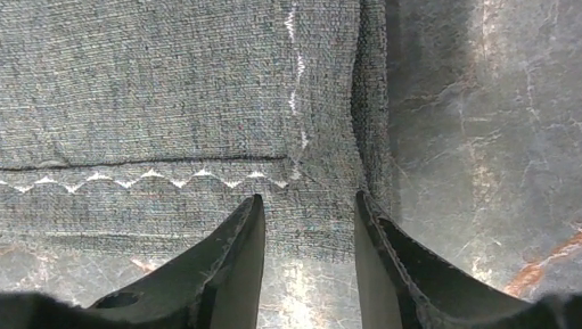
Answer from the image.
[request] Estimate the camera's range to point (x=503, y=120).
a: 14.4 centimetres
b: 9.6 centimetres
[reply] a
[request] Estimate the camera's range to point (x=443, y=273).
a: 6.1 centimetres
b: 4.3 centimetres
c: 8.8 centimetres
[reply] c
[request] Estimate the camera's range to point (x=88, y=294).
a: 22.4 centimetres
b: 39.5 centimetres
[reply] a
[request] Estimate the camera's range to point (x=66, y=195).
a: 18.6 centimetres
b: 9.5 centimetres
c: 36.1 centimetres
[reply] a
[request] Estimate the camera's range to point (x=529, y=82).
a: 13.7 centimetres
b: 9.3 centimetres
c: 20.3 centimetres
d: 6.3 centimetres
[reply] a
